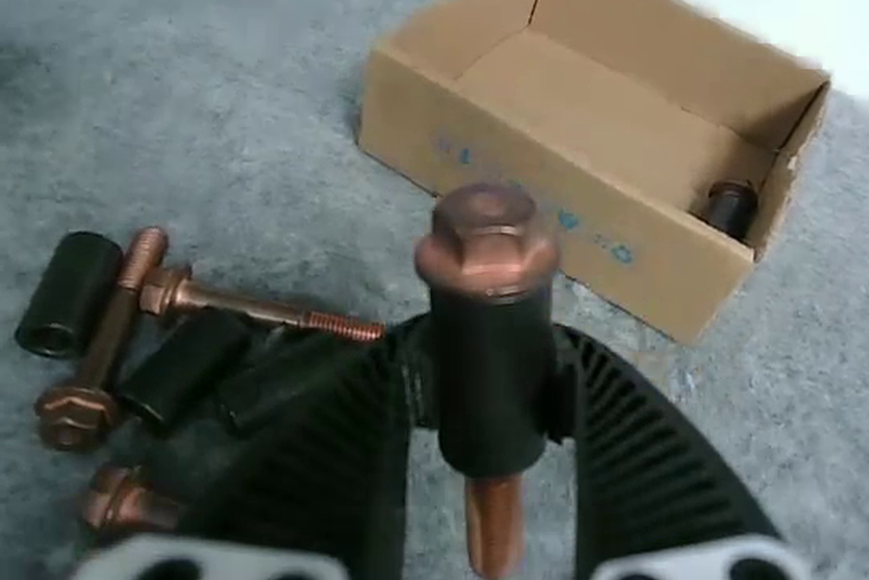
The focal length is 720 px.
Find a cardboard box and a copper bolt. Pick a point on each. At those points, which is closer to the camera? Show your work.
Cardboard box: at (566, 81), depth ≈ 36.2 cm
Copper bolt: at (119, 502), depth ≈ 17.1 cm
Compare the depths: 17.1 < 36.2
Closer to the camera: copper bolt
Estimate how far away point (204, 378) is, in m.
0.20
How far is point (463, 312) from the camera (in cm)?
10.2
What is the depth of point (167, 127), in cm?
27.3
